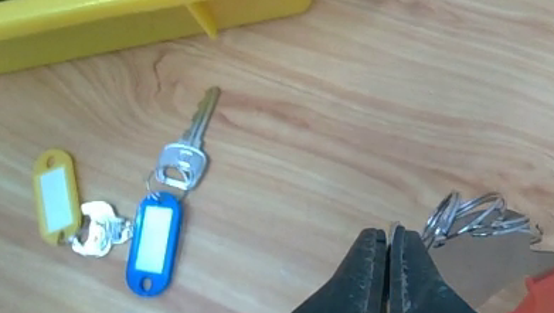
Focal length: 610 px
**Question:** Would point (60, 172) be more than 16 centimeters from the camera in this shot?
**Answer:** Yep

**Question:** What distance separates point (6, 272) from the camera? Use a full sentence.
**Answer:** From the lens, point (6, 272) is about 31.6 centimeters away.

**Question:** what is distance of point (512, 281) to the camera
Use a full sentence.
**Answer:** The scene depth at point (512, 281) is 24.0 centimeters.

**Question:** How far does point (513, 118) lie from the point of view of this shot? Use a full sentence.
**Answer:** Looking through the camera, point (513, 118) is about 27.0 centimeters away.

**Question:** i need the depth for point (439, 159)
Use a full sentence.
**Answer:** In this image, the depth of point (439, 159) is roughly 27.4 centimeters.

